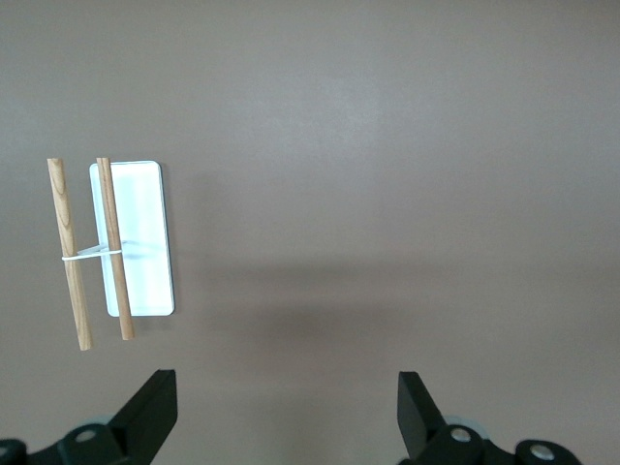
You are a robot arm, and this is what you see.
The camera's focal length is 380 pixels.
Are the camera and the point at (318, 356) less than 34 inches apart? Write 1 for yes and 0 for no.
1

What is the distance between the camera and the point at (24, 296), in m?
The point at (24, 296) sits about 0.607 metres away.

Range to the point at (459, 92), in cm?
It's 53.4 centimetres away.

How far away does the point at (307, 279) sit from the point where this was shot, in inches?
Maybe 23.0 inches.

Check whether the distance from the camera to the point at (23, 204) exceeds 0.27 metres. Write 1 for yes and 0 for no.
1

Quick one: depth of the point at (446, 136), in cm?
Depth: 54.4 centimetres.

